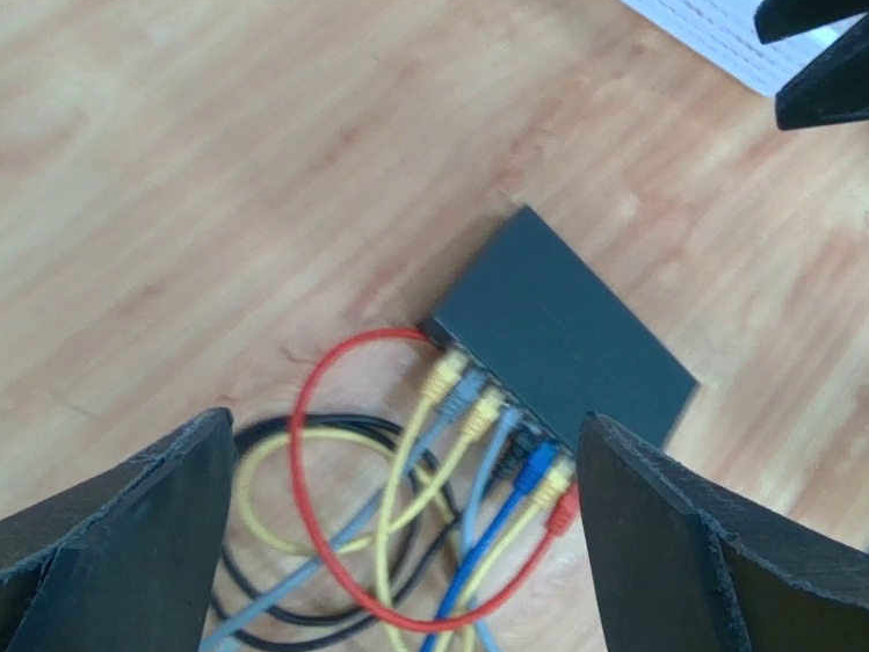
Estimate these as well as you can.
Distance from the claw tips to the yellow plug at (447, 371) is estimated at 10.3 inches.
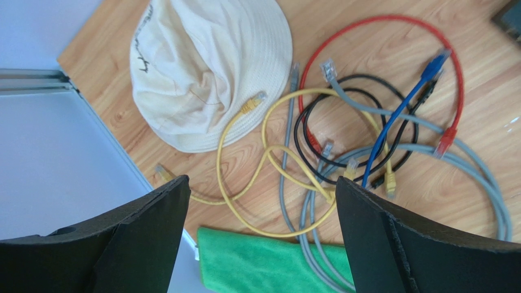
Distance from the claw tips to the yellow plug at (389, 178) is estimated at 11.1 inches.
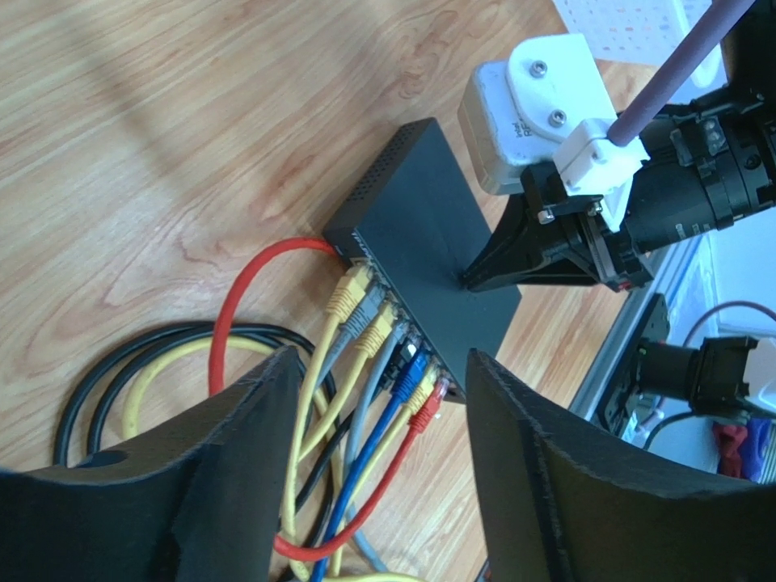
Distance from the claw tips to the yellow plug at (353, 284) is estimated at 5.1 inches.
